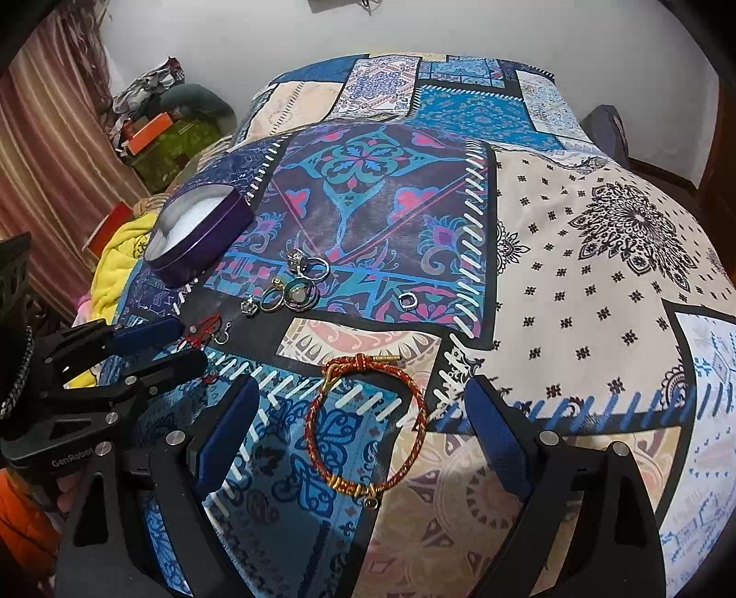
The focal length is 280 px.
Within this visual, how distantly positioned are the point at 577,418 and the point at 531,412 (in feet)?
0.061

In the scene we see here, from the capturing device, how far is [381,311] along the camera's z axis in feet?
0.515

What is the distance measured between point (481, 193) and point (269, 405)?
7.44 inches

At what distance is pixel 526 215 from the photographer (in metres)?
0.160

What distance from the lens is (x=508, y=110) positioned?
384 mm

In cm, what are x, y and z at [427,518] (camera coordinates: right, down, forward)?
(2.8, 8.8, 9.0)

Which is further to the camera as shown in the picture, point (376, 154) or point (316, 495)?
point (376, 154)

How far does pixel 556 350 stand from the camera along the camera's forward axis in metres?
0.099

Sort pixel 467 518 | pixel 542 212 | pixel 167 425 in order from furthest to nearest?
1. pixel 542 212
2. pixel 167 425
3. pixel 467 518

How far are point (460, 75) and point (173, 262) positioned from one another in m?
0.639

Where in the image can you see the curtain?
[50, 152]

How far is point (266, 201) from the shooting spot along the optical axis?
0.762ft

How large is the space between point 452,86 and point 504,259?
51.3cm

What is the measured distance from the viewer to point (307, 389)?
0.132m

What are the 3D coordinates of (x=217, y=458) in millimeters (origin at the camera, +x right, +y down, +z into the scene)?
(-43, 47, 70)

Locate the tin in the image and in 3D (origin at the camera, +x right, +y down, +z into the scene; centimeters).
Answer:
(198, 239), at (-12.2, -4.9, 18.7)

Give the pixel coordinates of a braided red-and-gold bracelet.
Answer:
(315, 423)

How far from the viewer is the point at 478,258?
166mm

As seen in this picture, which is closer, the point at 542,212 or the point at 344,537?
the point at 344,537

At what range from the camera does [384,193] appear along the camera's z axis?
19.2 centimetres
